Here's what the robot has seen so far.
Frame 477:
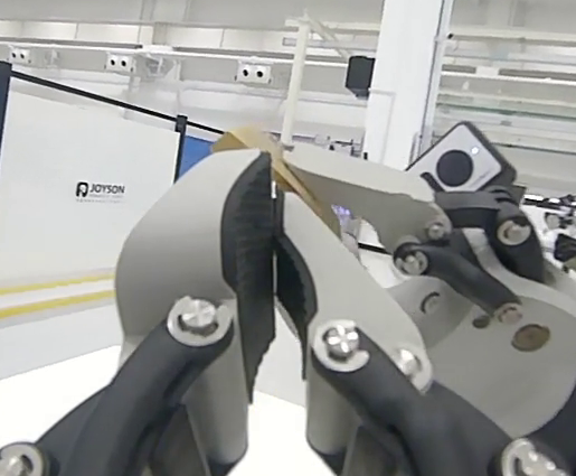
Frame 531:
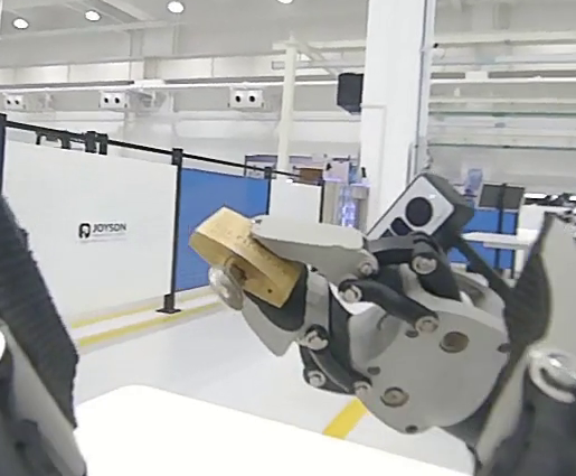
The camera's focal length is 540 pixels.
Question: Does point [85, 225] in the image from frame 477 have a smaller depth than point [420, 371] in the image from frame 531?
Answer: no

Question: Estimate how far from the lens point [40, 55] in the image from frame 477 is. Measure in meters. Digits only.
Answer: 7.31

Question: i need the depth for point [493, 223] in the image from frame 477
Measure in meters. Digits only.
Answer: 0.16

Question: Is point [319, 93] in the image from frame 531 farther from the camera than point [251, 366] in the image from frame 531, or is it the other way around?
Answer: point [319, 93] in the image from frame 531

